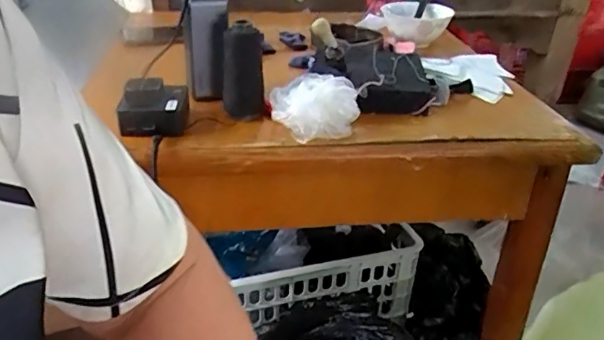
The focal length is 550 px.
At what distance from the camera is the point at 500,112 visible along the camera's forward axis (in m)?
0.706

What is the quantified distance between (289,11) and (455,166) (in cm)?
67.5

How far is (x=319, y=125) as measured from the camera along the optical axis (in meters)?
0.600

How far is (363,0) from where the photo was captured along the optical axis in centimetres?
113.3

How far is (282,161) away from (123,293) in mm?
304

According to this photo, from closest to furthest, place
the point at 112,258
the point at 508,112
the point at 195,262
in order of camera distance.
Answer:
the point at 112,258
the point at 195,262
the point at 508,112

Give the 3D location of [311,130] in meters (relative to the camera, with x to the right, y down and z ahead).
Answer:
(0.011, -0.043, 0.599)

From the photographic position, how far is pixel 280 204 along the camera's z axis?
63.0 centimetres

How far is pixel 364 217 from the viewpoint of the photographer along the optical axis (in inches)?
26.69

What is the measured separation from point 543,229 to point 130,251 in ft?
1.811

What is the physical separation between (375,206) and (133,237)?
40.4 centimetres

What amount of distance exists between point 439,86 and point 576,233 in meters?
0.857

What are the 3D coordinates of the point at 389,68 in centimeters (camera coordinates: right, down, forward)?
(11.9, -13.8, 74.3)

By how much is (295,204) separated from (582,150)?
1.100 ft

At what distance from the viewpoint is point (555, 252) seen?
4.163ft

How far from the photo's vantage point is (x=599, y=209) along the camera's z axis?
4.380 ft

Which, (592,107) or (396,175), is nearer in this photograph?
(396,175)

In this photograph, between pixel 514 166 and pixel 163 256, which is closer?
pixel 163 256

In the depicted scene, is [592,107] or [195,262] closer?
[195,262]

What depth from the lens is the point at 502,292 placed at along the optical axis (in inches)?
30.51

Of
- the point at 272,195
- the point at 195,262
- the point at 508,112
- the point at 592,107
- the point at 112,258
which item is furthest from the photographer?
the point at 592,107

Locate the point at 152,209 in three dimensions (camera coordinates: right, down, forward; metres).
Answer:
(-0.090, 0.024, 0.328)

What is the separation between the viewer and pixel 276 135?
2.045 ft
